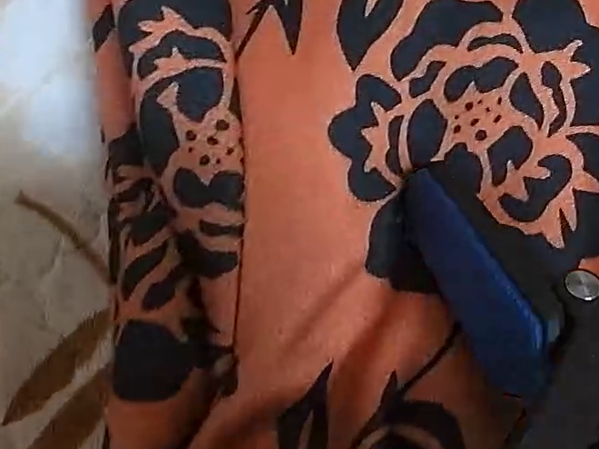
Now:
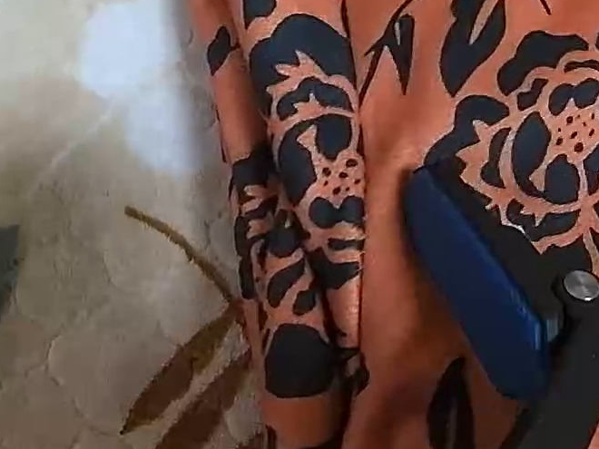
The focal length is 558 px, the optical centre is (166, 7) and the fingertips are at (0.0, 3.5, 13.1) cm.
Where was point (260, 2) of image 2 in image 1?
out of view
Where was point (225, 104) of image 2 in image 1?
[105, 80]
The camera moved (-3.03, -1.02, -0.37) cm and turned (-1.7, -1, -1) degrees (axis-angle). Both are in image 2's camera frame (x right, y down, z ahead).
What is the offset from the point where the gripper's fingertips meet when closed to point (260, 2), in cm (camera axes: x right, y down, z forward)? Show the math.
Match in image 1: out of view, so can't triangulate
Depth by eye ≈ 14.2 cm
Right of the camera = (x − centre x) × depth / focal length = (260 − 166) × 14.2 / 558 = 2.4 cm
Down from the camera = (y − centre y) × depth / focal length = (2 − 7) × 14.2 / 558 = -0.1 cm
From the fingertips = (right, down, depth) − fingertips = (2.4, -0.1, 14.2) − (0.0, 3.5, 13.1) = (2.4, -3.6, 1.1) cm
Between the fingers? no
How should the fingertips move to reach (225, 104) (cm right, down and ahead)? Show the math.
Match in image 1: (105, 80)
Lens distortion: small
With the camera's turn undone = (105, 80) rotated by (1.7, 1, 1) degrees = (114, 62)
Parallax in x = 114 − 225 = -111 px
Pixels from centre = 114 − 166 = -52 px
Depth = (focal length × move right − pixels from centre × move ahead) / parallax = (558 × (-3.03) − (-52) × (-0.37)) / (-111) = (-1690.74 − 19.24) / (-111) = -1709.98 / (-111) = 15.4 cm
Right of the camera = (x − centre x) × depth / focal length = (225 − 166) × 15.4 / 558 = 1.6 cm
Down from the camera = (y − centre y) × depth / focal length = (104 − 7) × 15.4 / 558 = 2.7 cm
From the fingertips = (right, down, depth) − fingertips = (1.6, 2.7, 15.4) − (0.0, 3.5, 13.1) = (1.6, -0.8, 2.3) cm
Between the fingers? no
